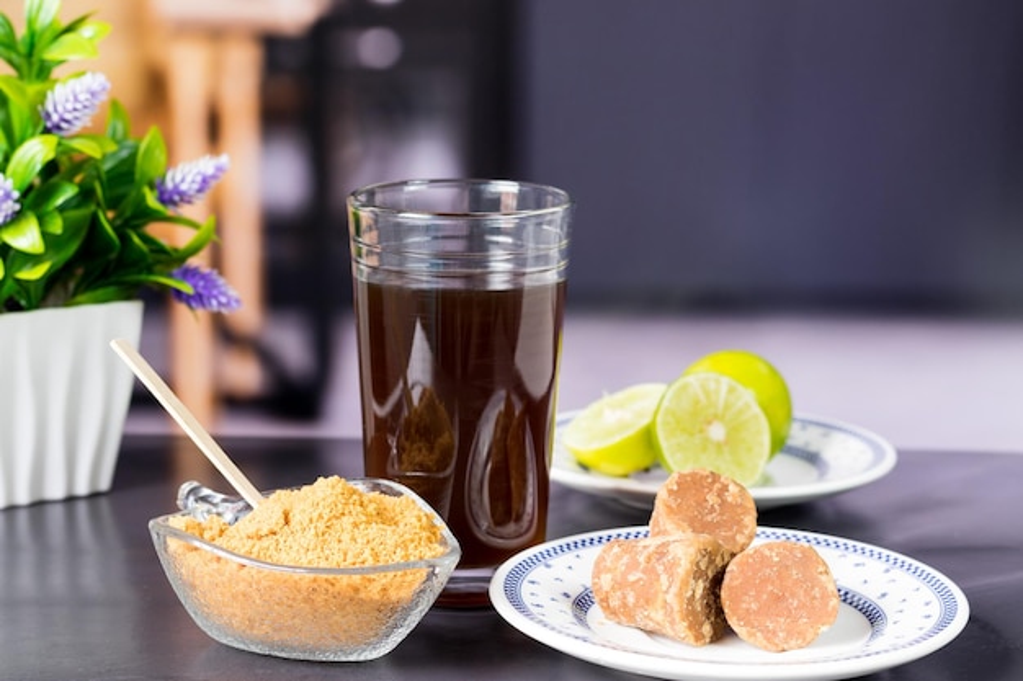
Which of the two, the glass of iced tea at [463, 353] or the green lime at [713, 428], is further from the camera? green lime
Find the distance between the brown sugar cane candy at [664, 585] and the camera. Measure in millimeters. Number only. 685
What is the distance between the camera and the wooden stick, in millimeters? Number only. 743
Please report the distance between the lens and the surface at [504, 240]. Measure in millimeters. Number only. 733
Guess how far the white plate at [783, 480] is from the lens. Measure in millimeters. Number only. 884
